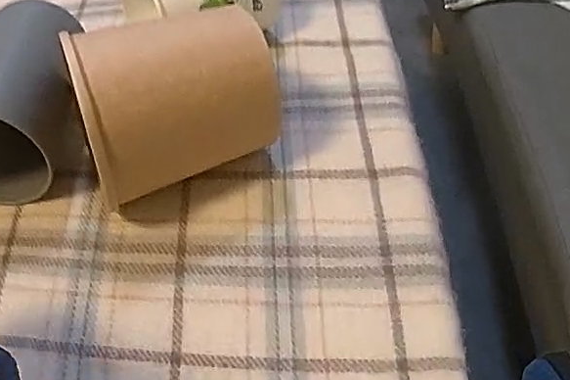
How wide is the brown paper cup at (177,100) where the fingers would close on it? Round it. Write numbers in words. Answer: nine centimetres
